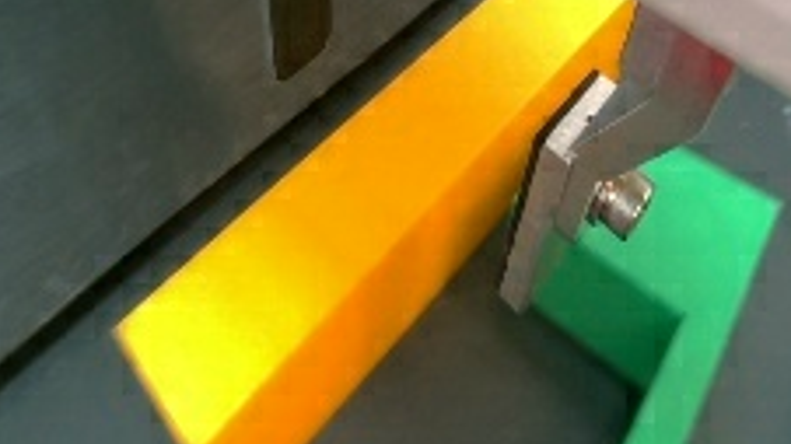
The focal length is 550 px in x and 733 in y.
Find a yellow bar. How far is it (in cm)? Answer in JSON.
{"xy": [267, 330], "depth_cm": 13.4}
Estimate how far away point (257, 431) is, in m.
0.135
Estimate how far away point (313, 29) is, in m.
0.147
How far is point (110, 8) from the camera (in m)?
0.183
